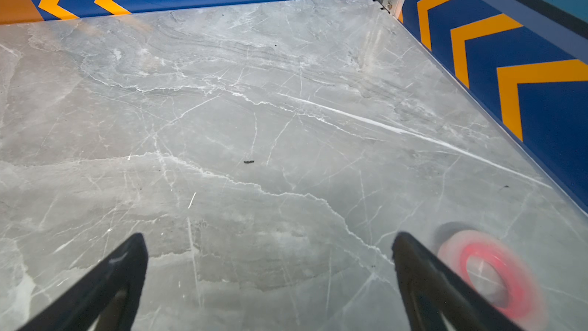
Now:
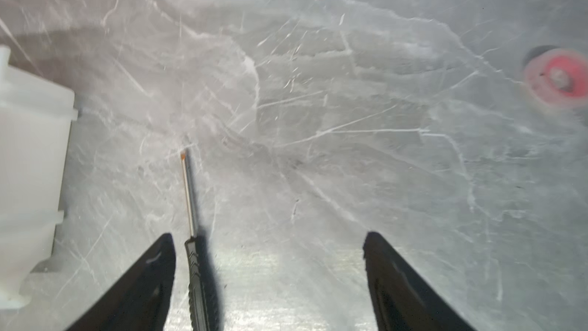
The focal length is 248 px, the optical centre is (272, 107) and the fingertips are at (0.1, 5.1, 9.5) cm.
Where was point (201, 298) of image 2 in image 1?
out of view
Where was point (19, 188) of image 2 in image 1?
out of view
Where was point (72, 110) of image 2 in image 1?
out of view
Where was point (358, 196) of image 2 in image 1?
out of view
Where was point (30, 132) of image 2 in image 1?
out of view
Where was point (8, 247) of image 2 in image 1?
out of view
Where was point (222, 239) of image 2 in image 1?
out of view
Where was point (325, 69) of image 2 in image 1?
[150, 291]
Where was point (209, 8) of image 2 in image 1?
[9, 192]
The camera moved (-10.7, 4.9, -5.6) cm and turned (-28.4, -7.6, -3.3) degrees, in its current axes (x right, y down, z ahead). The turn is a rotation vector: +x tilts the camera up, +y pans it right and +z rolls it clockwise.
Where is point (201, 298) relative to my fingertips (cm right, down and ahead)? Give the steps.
Match in image 1: out of view, so can't triangulate
Depth ~ 19.5 cm
Right of the camera ~ -5.6 cm
Down from the camera ~ 14.0 cm
Offset = (right, down, depth) - fingertips = (-5.6, 14.0, 19.5) - (0.1, 5.1, 9.5) = (-5.7, 8.9, 10.0) cm
Would closing now pinch that exact spot? no
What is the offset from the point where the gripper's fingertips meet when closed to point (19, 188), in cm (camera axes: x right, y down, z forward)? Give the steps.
Match in image 1: out of view, so can't triangulate
Depth ~ 19.5 cm
Right of the camera ~ -19.9 cm
Down from the camera ~ 5.9 cm
Offset = (right, down, depth) - fingertips = (-19.9, 5.9, 19.5) - (0.1, 5.1, 9.5) = (-20.0, 0.8, 10.0) cm
Would closing now pinch that exact spot? no
